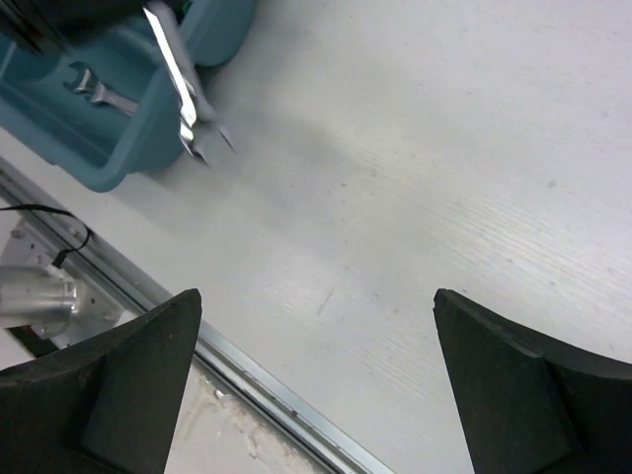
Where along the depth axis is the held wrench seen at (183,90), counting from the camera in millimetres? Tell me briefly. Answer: I'd estimate 212 millimeters.
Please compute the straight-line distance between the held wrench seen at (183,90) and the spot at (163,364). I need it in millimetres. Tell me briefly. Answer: roughly 156 millimeters
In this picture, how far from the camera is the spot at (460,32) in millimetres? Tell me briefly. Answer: 335 millimeters, roughly.
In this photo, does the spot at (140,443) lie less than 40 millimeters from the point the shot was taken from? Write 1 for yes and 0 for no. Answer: 0
